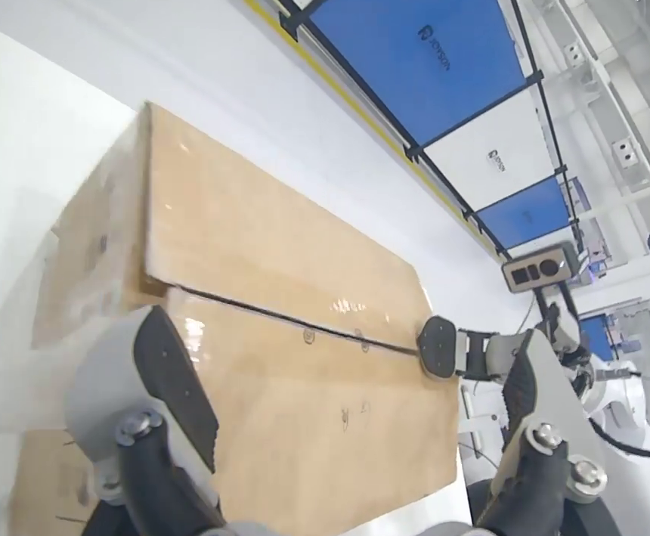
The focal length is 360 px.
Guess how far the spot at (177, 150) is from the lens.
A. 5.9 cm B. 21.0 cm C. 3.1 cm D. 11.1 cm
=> B
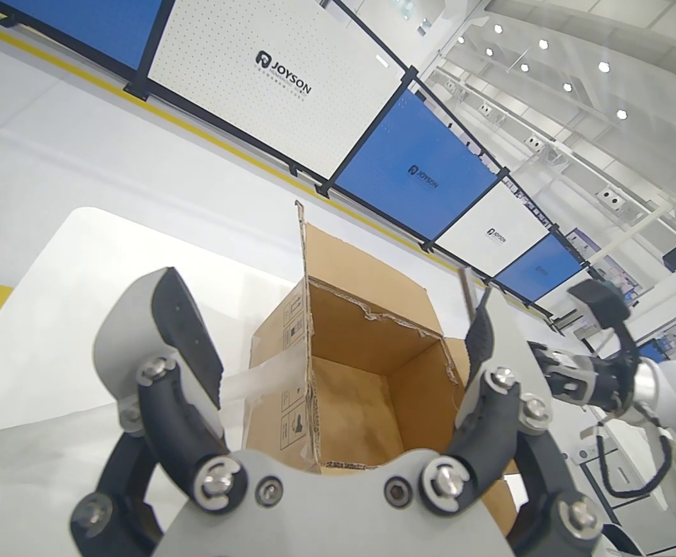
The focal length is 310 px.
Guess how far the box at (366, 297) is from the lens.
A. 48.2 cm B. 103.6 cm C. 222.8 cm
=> A
